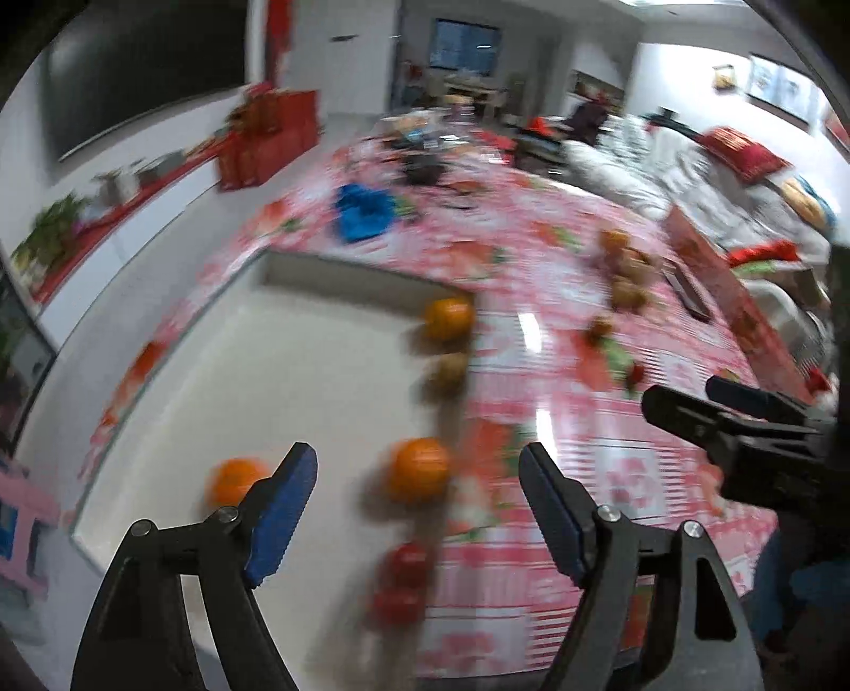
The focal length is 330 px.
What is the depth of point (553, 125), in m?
2.02
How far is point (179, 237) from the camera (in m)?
1.25
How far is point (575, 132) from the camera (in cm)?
193.4
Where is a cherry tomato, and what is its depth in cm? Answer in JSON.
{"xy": [408, 562], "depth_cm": 13.8}
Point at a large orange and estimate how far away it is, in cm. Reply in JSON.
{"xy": [417, 476], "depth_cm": 16.1}
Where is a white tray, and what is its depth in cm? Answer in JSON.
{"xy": [302, 351], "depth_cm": 23.7}
